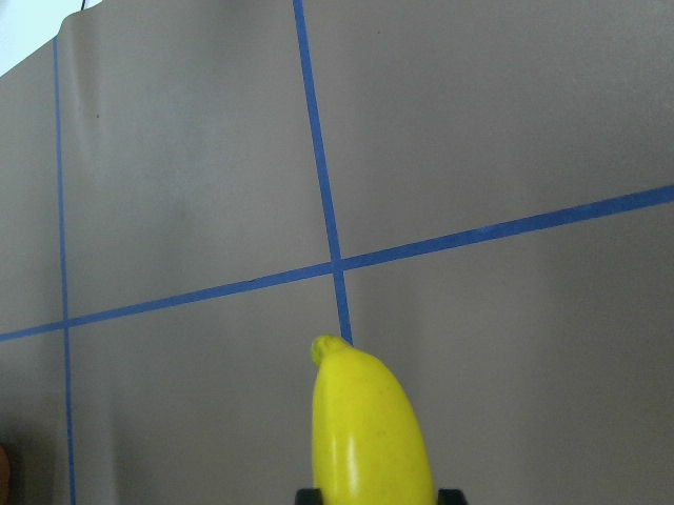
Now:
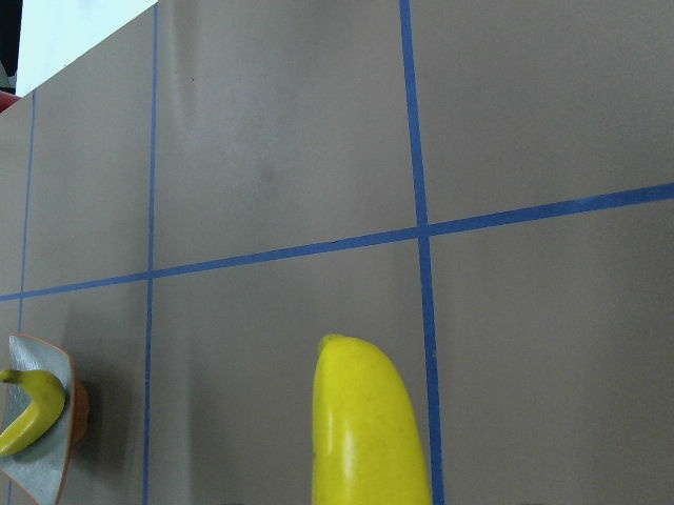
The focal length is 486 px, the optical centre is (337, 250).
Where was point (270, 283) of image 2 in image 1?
[189, 327]
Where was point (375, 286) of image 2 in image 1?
[294, 325]
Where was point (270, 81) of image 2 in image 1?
[176, 116]
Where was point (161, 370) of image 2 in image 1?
[83, 426]
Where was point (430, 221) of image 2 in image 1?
[343, 255]
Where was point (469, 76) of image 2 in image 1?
[369, 108]
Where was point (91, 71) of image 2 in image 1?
out of view
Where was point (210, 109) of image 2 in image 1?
[116, 147]
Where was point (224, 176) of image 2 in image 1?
[136, 216]
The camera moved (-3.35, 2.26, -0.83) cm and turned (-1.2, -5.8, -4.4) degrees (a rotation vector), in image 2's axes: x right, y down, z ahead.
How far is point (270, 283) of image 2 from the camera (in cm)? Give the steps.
Same point in image 1: (189, 327)
Lens distortion: small
Corrected for the turn = (189, 327) rotated by (1.2, 5.8, 4.4) degrees = (237, 305)
Parallax in x = 237 - 270 = -33 px
Pixels from centre = 237 - 337 = -100 px
Depth = (focal length · move right - pixels from centre · move ahead) / parallax = (486 · (-3.35) - (-100) · (-0.83)) / (-33) = (-1628.1 - 83) / (-33) = -1711.1 / (-33) = 51.9 cm
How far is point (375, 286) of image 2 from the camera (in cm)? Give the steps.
Same point in image 1: (294, 325)
Lens distortion: small
Corrected for the turn = (294, 325) rotated by (1.2, 5.8, 4.4) degrees = (338, 313)
Parallax in x = 338 - 375 = -37 px
Pixels from centre = 338 - 337 = 1 px
Depth = (focal length · move right - pixels from centre · move ahead) / parallax = (486 · (-3.35) - 1 · (-0.83)) / (-37) = (-1628.1 - (-0.83)) / (-37) = -1627.27 / (-37) = 44.0 cm
